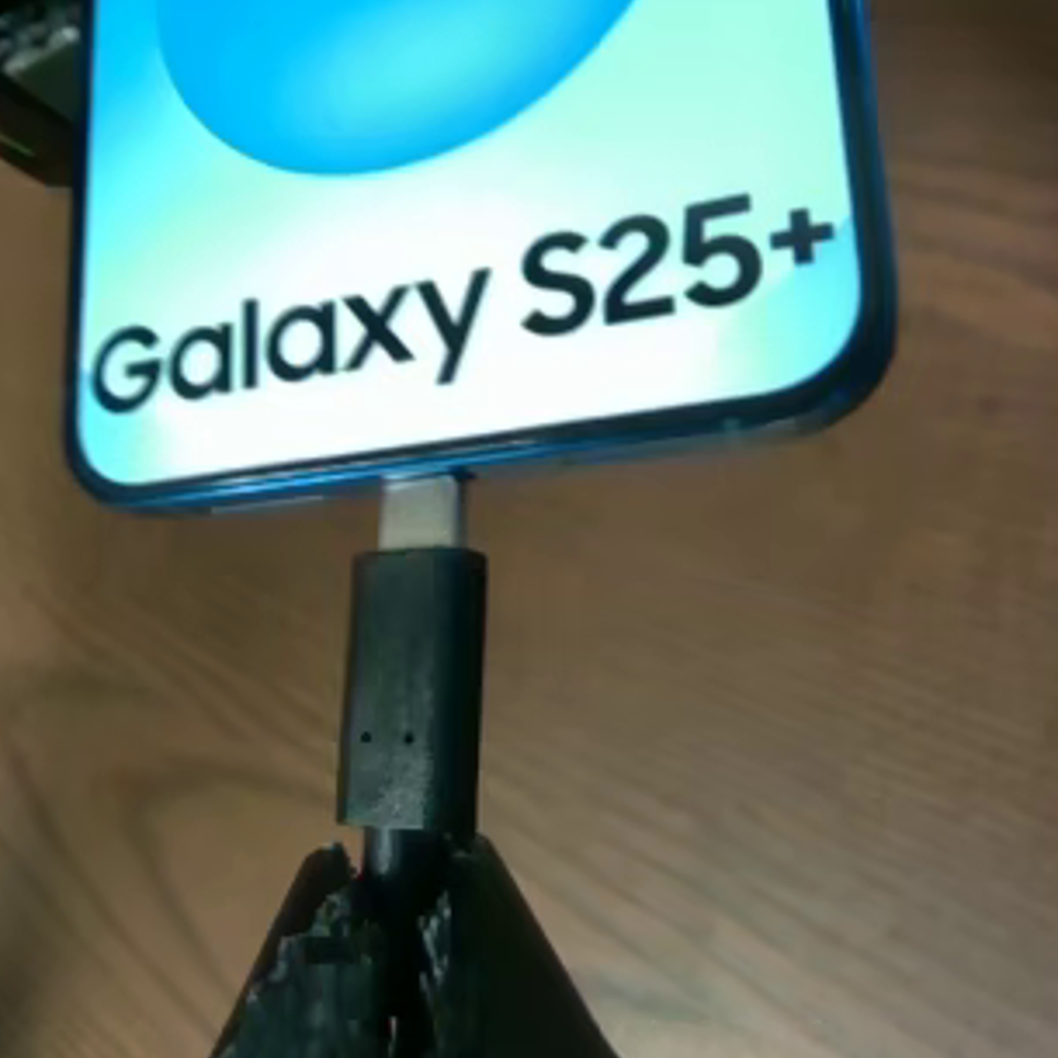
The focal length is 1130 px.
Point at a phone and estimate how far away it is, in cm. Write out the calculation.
Pixel: (483, 192)
Edge pixels: (78, 208), (886, 208)
Size in the image = 886 - 78 = 808 px
Real size ≈ 7.0 cm
Distance from the camera = focal length * real size / size in the image = 1130 * 7.0 / 808 = 9.8 cm
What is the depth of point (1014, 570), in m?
0.261
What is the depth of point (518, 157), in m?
0.091
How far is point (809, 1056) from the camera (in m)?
0.256
